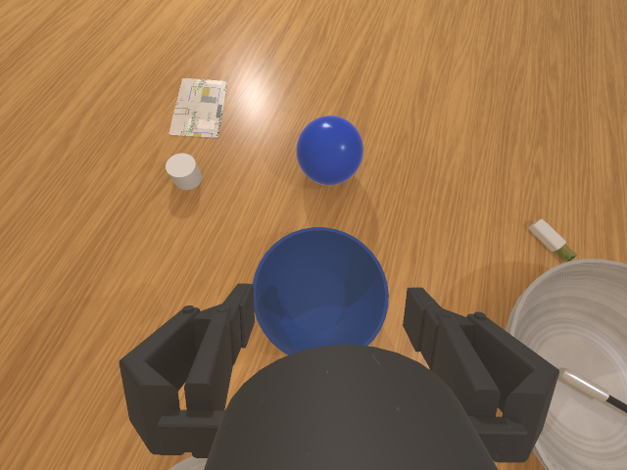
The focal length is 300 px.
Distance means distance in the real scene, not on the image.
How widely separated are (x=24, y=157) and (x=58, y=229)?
97 mm

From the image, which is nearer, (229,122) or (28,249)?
(28,249)

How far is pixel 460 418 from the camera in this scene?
6.8cm

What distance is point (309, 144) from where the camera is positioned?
27.6cm

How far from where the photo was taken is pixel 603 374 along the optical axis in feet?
0.884

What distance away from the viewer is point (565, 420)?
253 mm

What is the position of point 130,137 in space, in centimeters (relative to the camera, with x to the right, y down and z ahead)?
(-19.8, -10.6, 33.0)

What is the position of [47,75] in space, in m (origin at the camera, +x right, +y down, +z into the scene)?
(-0.308, -0.185, 0.353)

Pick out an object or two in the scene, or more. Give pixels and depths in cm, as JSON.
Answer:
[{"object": "ball", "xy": [329, 150], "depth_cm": 27.0}, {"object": "plug", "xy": [591, 388], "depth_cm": 25.3}, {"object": "card", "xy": [199, 108], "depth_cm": 35.1}, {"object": "bowl", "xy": [319, 291], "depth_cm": 27.8}, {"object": "cylinder", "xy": [183, 171], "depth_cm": 29.2}]

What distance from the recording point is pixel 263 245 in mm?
295

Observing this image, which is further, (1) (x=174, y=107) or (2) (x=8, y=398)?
(1) (x=174, y=107)

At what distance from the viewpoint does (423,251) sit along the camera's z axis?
1.003 feet

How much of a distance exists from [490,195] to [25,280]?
460 mm

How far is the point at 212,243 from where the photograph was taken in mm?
291

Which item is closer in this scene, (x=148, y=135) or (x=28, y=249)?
(x=28, y=249)

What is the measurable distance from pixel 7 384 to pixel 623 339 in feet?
1.707

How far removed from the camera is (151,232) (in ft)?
0.953

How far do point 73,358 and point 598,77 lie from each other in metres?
0.701
